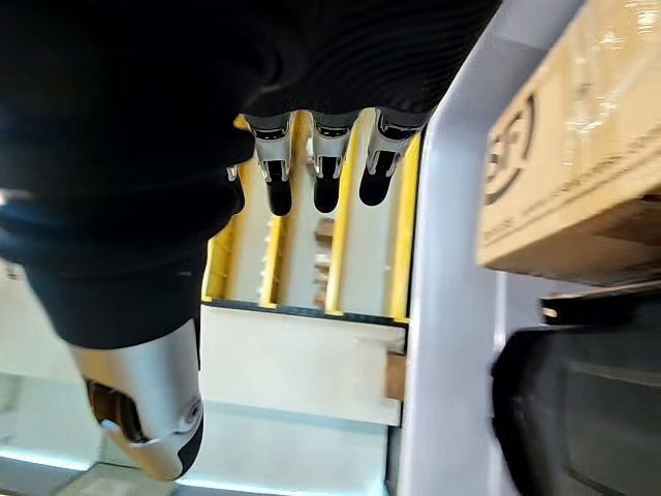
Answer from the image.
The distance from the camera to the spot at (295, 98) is 3.0 in.
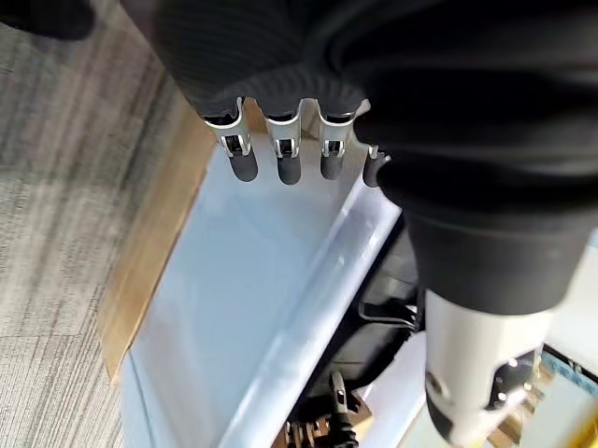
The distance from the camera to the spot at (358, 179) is 7.7 in.
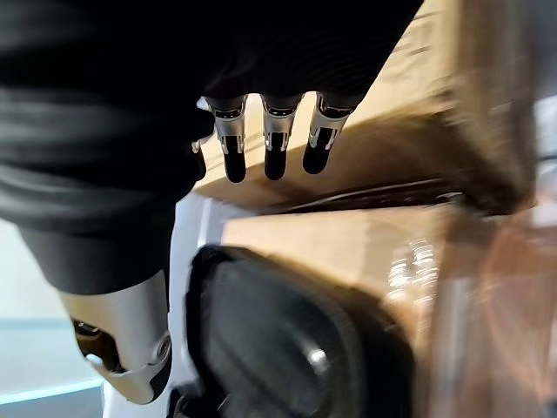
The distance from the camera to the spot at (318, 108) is 4.7 in.
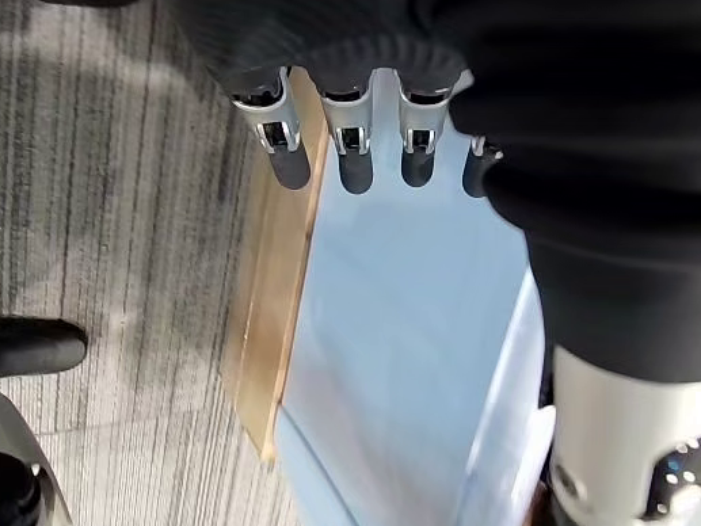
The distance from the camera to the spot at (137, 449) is 26.4 in.
